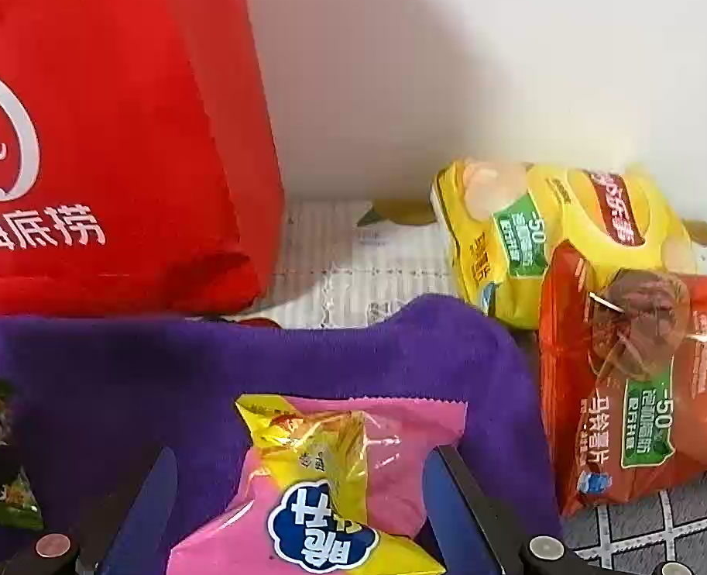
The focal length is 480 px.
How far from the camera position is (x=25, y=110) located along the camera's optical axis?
14.5 cm

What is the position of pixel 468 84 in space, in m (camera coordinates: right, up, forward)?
(0.076, 0.130, 0.280)

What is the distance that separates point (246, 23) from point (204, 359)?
17.6 centimetres

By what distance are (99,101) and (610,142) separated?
330 mm

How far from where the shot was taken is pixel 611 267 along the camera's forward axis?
228 millimetres

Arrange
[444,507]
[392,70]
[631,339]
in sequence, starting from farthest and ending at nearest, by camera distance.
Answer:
[392,70], [631,339], [444,507]

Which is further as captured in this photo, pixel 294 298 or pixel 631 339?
pixel 294 298

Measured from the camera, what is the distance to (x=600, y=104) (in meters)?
0.29

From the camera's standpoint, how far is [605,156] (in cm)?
31.9

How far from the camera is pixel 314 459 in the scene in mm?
157

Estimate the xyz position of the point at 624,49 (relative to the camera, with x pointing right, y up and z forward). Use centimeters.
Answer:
(18.4, 16.0, 25.1)

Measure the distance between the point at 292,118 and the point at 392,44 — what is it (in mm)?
81

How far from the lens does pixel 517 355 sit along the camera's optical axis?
0.20m

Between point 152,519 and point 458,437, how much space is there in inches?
5.76

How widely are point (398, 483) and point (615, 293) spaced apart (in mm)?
126

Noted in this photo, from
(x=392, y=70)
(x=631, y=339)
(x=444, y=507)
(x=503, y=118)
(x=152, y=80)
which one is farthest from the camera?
(x=503, y=118)

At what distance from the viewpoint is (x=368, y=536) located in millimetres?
151

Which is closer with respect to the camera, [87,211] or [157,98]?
[157,98]

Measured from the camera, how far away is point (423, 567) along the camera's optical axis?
0.519 ft

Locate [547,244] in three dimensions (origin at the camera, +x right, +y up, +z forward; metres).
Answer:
(0.101, 0.024, 0.233)

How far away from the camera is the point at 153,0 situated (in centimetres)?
12.3

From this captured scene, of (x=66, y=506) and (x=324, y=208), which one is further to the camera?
(x=324, y=208)

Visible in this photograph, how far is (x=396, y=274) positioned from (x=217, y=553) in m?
0.19
